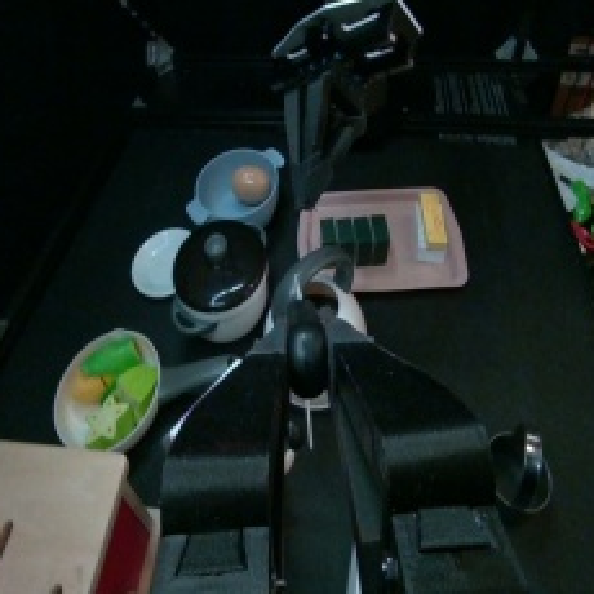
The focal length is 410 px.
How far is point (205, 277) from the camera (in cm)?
41.8
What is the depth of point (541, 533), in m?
0.341
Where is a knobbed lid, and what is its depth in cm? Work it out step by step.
Position in the image: (218, 267)
Endpoints: (176, 266), (264, 266)
Span in pixels = 264 - 176 = 88 px
Physical span ≈ 9.3 cm
Distance = focal length × physical span / span in pixels = 410 × 9.3 / 88 = 43.3 cm
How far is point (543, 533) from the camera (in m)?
0.341
